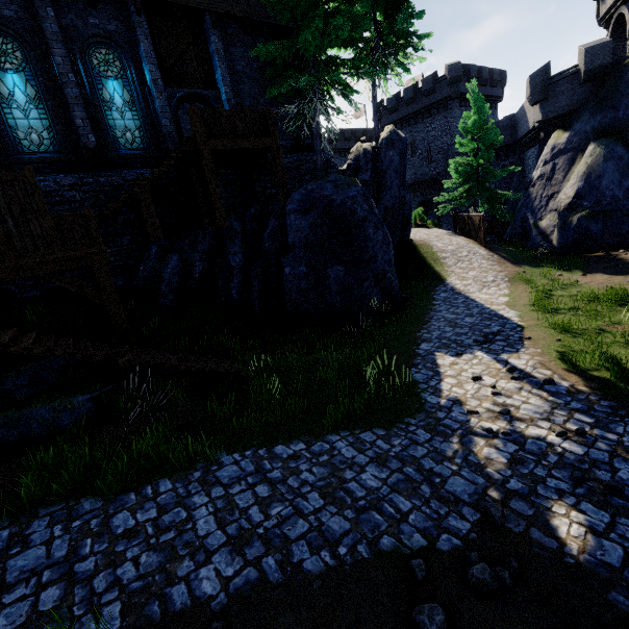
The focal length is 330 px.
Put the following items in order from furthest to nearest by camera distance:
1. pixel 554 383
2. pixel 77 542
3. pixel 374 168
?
pixel 374 168, pixel 554 383, pixel 77 542

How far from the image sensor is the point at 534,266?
58.0 feet

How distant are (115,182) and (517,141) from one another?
3647 centimetres

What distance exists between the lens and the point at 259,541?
15.1 feet

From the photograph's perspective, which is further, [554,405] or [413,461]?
[554,405]

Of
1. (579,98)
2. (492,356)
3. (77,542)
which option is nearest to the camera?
(77,542)

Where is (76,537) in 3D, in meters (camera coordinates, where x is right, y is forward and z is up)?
(-3.38, 4.74, -3.17)

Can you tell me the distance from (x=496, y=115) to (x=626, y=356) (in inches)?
1775

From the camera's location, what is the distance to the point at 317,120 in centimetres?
1441

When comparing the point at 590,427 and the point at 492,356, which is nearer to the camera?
the point at 590,427

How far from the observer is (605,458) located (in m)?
5.60

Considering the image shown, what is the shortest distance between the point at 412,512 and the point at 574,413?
4.16 m

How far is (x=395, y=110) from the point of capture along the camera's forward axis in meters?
40.8

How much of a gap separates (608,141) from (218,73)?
21.1 metres

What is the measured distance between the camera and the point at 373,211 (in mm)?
13966

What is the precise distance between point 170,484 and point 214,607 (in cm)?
242

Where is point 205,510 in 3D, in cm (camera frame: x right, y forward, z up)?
(-168, 517, -302)

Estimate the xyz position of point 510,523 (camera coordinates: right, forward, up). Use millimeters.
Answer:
(2790, 4848, -2965)

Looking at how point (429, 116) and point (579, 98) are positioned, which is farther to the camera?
point (429, 116)

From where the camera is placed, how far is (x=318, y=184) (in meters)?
13.1

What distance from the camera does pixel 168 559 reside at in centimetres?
436

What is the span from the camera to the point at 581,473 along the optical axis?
533cm

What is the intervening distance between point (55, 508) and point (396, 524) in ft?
17.4
